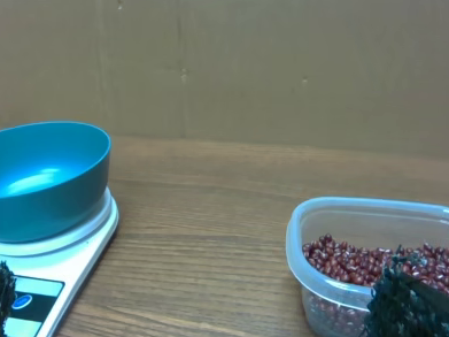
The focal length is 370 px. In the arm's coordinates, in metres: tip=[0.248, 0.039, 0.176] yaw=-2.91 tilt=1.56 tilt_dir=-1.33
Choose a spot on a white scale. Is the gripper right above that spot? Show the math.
White scale: pixel (52, 263)
Spot straight below the gripper: below the image
Gap right in the image ≈ -0.138 m
Gap up in the image ≈ 0.192 m
Image right, in the arm's axes = (cos(yaw), sin(yaw)) = (cos(-2.91), sin(-2.91)) = (-0.973, -0.230)
Image up, in the arm's axes = (-sin(yaw), cos(yaw)) = (0.230, -0.973)
Move = gap right × image right + gap up × image up = -0.138 × (-0.973, -0.230) + 0.192 × (0.230, -0.973) = (0.178, -0.155) m
Goal = tip + move = (0.248, 0.039) + (0.178, -0.155) = (0.426, -0.116) m
Length of the move = √(0.178² + (-0.155)²) = 0.236 m
Lined up (within 0.02 m)? 0.236 ≥ 0.02, so no
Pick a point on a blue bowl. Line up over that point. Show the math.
Blue bowl: pixel (18, 181)
Spot straight below the gripper: below the image
Gap right in the image ≈ -0.213 m
Gap up in the image ≈ 0.304 m
Image right, in the arm's axes = (cos(yaw), sin(yaw)) = (cos(-2.91), sin(-2.91)) = (-0.973, -0.230)
Image up, in the arm's axes = (-sin(yaw), cos(yaw)) = (0.230, -0.973)
Move = gap right × image right + gap up × image up = -0.213 × (-0.973, -0.230) + 0.304 × (0.230, -0.973) = (0.277, -0.247) m
Goal = tip + move = (0.248, 0.039) + (0.277, -0.247) = (0.525, -0.208) m
Length of the move = √(0.277² + (-0.247)²) = 0.371 m
Lined up before moving (within 0.02 m)? 0.371 ≥ 0.02, so no
